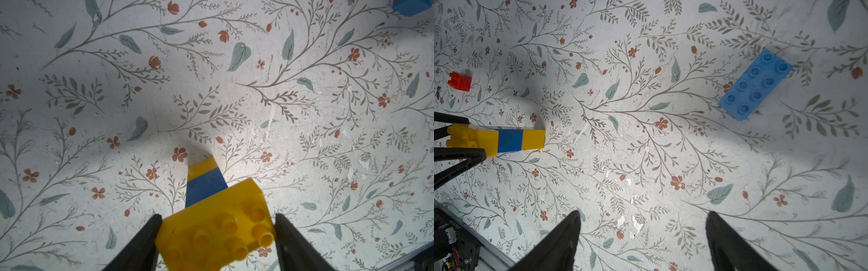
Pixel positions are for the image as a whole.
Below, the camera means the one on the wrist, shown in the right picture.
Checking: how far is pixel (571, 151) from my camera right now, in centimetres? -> 25.5 centimetres, roughly.
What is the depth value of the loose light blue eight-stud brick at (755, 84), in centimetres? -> Maybe 15.7 centimetres.
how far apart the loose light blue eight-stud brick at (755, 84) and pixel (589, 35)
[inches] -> Approximately 9.6 inches.
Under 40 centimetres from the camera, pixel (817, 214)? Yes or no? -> yes
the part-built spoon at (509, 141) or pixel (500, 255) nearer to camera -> I'd say the part-built spoon at (509, 141).
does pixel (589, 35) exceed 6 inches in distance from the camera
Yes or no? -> yes
